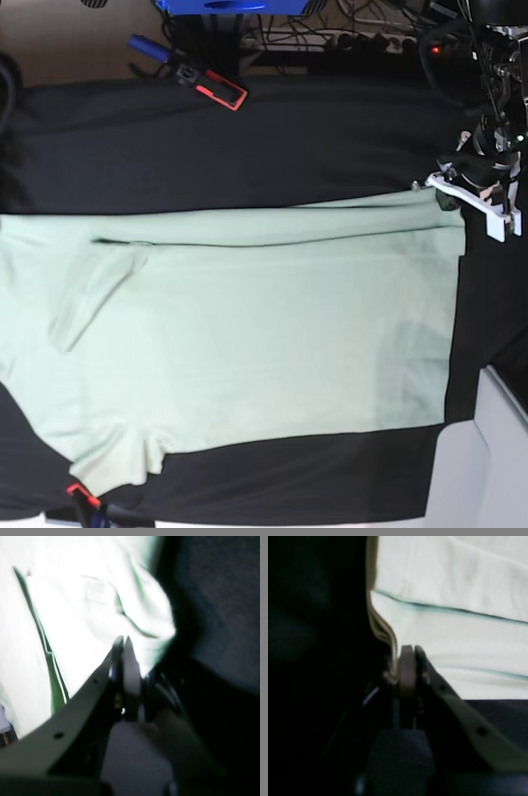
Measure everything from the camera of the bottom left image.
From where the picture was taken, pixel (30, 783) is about 3.9 cm away.
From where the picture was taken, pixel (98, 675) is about 8.8 cm away.
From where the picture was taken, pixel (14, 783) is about 3.9 cm away.
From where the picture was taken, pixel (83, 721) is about 6.5 cm away.
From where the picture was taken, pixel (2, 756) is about 5.2 cm away.
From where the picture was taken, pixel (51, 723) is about 6.4 cm away.
